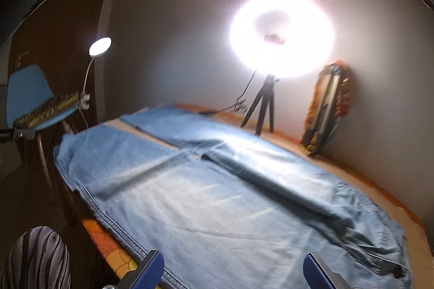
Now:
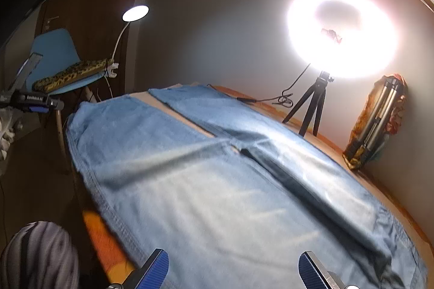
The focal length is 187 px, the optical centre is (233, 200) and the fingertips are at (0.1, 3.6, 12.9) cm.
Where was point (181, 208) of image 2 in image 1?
[157, 204]
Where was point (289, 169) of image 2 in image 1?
[242, 164]
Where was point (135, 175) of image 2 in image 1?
[119, 186]
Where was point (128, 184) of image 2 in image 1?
[115, 194]
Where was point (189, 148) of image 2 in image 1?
[159, 160]
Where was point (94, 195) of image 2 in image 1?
[90, 204]
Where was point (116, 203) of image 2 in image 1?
[108, 208]
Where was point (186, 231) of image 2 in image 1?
[162, 219]
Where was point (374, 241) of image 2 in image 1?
[332, 210]
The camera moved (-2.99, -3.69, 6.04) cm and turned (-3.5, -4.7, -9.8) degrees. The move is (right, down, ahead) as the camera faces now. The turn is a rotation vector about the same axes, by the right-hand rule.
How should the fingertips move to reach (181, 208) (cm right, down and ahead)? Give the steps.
Same point in image 1: (157, 204)
Lens distortion: small
Corrected for the turn = (157, 204) rotated by (3.5, 4.7, 9.8) degrees = (175, 181)
Disparity in y = 181 - 208 = -27 px
Pixels from centre = 181 - 200 = -19 px
Depth = (focal length × move down - pixels from centre × move ahead) / disparity = (187 × (-3.69) - (-19) × 6.04) / (-27) = (-690.03 - (-114.76)) / (-27) = -575.27 / (-27) = 21.3 cm
Right of the camera ≈ -6.1 cm
Down from the camera ≈ 0.9 cm
Offset = (right, down, depth) - fingertips = (-6.1, 0.9, 21.3) - (0.1, 3.6, 12.9) = (-6.2, -2.7, 8.4) cm
Is that point where the fingertips would close? no
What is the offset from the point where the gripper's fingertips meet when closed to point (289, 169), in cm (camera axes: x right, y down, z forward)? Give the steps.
Same point in image 1: (242, 164)
Lens distortion: too large to triangulate
Depth ≈ 28.6 cm
Right of the camera ≈ 8.9 cm
Down from the camera ≈ -5.0 cm
Offset = (right, down, depth) - fingertips = (8.9, -5.0, 28.6) - (0.1, 3.6, 12.9) = (8.8, -8.6, 15.7) cm
Is that point where the fingertips would close? no
